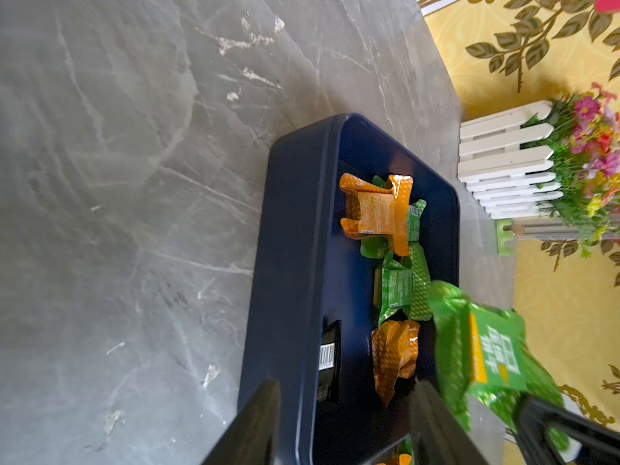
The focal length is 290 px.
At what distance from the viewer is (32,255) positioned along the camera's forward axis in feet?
0.404

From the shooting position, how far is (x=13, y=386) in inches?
4.68

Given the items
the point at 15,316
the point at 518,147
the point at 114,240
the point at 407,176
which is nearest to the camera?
the point at 15,316

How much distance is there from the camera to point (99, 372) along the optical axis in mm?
135

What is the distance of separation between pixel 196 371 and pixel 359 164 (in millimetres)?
177

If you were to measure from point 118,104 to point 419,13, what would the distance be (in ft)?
1.250

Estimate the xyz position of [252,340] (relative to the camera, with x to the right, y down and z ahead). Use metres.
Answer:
(-0.033, 0.059, 0.176)

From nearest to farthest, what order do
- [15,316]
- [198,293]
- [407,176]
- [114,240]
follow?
[15,316] → [114,240] → [198,293] → [407,176]

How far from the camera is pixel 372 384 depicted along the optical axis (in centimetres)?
26.2

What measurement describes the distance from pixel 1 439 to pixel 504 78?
602mm

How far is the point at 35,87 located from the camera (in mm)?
125

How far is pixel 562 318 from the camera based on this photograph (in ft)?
2.078

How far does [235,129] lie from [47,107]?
0.082 metres

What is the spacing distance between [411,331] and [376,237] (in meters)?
0.097

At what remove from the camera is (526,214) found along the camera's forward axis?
0.496 metres

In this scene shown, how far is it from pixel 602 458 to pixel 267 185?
0.236m

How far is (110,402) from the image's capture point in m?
0.137

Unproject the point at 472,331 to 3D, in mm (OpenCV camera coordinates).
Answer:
(85, 48, 145)

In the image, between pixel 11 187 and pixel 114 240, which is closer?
pixel 11 187

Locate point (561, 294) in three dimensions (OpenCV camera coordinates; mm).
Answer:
(610, 142, 652)

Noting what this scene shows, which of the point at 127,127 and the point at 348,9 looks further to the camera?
the point at 348,9

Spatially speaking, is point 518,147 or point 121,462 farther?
point 518,147

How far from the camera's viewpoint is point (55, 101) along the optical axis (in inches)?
5.07
